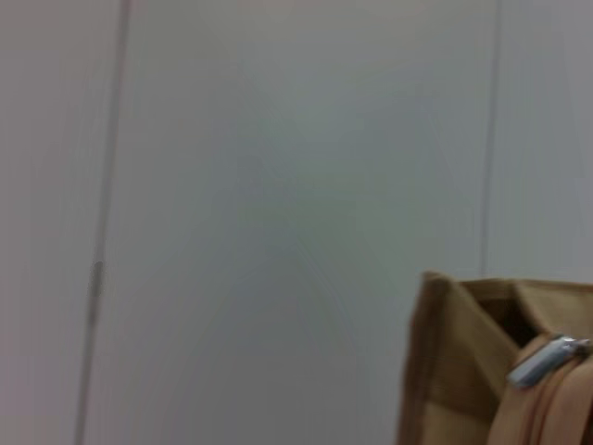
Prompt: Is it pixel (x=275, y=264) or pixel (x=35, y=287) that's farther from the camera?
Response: pixel (x=275, y=264)

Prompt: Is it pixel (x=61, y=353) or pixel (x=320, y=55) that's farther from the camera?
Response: pixel (x=320, y=55)

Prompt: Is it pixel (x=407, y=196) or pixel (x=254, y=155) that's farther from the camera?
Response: pixel (x=407, y=196)

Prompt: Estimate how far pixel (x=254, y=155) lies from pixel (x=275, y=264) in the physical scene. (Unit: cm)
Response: 9.3

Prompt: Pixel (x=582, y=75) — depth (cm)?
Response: 72.2

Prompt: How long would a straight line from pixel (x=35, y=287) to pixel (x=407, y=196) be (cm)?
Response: 34.1

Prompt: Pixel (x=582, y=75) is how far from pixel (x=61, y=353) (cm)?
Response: 68.2

